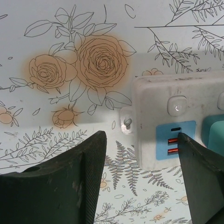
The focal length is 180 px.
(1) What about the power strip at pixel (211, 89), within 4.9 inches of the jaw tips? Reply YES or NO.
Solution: YES
